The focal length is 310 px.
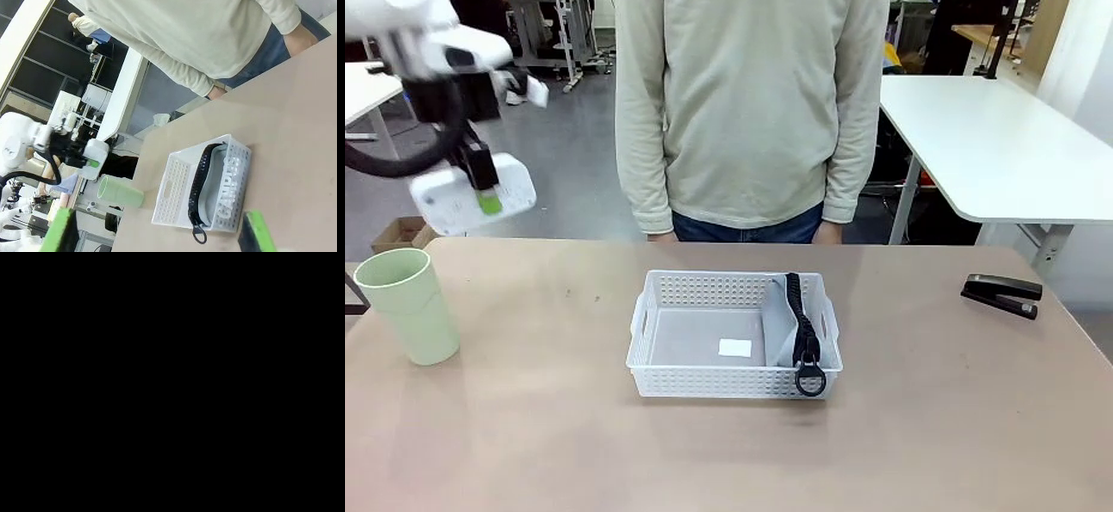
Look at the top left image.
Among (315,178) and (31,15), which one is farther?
(31,15)

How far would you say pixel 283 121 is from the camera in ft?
2.161

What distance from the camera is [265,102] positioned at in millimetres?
740

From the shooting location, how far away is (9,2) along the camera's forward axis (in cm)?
426.6

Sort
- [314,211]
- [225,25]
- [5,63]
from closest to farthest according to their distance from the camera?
[314,211]
[225,25]
[5,63]

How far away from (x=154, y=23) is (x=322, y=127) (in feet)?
1.533

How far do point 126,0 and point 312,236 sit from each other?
64.4cm

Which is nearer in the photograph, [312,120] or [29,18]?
[312,120]

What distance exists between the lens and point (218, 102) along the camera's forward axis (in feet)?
3.168

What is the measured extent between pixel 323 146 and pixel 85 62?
470.0 centimetres

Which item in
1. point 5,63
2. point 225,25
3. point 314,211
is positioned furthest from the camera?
point 5,63

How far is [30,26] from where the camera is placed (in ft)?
14.696

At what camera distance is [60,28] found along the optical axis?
4661 millimetres

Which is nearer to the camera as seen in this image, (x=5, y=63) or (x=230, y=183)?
(x=230, y=183)

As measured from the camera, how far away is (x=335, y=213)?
44.8 cm

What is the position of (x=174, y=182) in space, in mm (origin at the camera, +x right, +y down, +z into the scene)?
(19, 164, 897)

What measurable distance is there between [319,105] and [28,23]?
490.1cm

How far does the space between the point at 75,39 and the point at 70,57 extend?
12.07 inches

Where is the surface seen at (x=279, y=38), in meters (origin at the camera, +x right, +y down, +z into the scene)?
(0.295, -0.227, 0.770)

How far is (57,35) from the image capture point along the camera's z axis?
4676 mm

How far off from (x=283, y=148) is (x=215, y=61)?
1.031 ft

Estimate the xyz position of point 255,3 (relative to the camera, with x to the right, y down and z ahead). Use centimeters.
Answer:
(21.9, -29.8, 71.6)

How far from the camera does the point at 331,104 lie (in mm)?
539
